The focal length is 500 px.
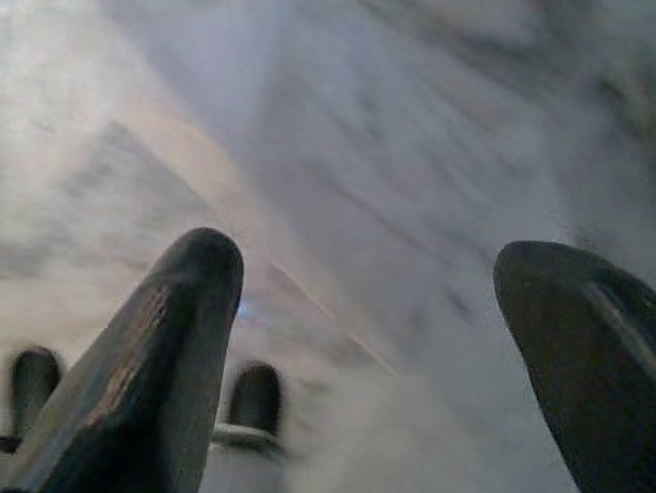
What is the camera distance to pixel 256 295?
2.081 ft

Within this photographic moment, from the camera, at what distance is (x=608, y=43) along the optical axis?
0.890m

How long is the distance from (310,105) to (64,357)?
1.464 feet

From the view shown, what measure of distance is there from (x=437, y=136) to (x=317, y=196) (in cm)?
18.2

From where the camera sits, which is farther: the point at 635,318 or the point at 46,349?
the point at 46,349

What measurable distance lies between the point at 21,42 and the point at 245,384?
1.757 feet

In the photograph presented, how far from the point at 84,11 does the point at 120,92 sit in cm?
12.3

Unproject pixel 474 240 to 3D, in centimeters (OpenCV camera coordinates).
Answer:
(19.1, -0.8, 66.4)

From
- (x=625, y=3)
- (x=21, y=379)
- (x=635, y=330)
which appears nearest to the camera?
(x=635, y=330)

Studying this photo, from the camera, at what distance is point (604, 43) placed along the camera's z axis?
88.9 centimetres

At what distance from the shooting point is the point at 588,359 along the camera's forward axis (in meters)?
0.074

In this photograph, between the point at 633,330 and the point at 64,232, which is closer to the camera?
the point at 633,330

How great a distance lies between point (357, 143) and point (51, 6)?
448 mm

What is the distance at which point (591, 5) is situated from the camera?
0.889m

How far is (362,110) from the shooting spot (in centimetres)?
65.6

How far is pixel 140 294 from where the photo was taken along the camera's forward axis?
0.242ft

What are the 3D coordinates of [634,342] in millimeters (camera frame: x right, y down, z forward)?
(39, 12, 66)

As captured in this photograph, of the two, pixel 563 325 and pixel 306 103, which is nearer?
pixel 563 325

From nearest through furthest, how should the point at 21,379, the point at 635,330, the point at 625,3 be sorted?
the point at 635,330 < the point at 21,379 < the point at 625,3

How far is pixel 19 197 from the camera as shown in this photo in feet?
2.034

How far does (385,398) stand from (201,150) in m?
0.394

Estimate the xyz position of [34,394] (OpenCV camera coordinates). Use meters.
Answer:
(-0.358, 0.180, 0.597)

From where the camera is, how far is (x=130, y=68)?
0.637 meters
